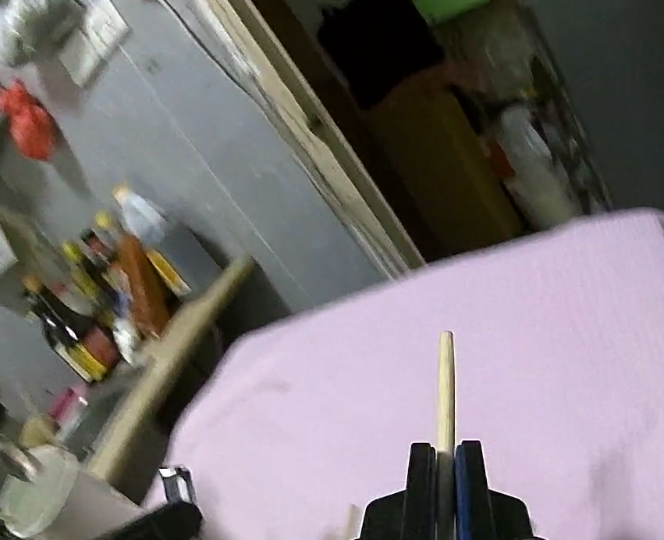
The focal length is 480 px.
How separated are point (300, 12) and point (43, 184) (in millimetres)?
1224

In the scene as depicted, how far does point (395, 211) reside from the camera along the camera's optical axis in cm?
81.9

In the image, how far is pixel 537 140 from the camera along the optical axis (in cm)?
140.7

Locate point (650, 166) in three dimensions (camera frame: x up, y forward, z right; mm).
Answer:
(245, 840, 656)

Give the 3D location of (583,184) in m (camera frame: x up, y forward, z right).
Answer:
(0.318, 1.468, 0.841)

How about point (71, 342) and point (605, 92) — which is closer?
point (605, 92)

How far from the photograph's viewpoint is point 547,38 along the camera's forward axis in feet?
2.574

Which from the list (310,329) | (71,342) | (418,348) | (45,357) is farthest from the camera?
(45,357)

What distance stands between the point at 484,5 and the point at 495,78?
0.295 m

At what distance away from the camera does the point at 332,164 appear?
72.5 cm

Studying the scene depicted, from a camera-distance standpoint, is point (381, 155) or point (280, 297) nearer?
point (381, 155)

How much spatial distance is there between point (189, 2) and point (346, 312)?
546 mm

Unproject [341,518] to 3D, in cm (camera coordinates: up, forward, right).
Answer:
(-14.3, 25.3, 0.1)

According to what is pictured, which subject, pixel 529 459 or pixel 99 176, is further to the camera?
pixel 99 176

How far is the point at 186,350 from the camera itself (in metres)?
0.697

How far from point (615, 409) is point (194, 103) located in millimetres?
724

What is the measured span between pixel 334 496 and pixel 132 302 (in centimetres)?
68.6

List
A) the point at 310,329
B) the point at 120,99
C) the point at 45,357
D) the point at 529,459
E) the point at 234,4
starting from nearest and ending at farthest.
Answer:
the point at 529,459 < the point at 310,329 < the point at 234,4 < the point at 120,99 < the point at 45,357

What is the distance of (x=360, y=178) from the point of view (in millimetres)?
754

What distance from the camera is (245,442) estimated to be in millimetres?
369

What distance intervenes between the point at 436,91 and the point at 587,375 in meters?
1.431

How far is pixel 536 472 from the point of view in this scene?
0.200 metres

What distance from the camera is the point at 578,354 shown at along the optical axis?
0.240m
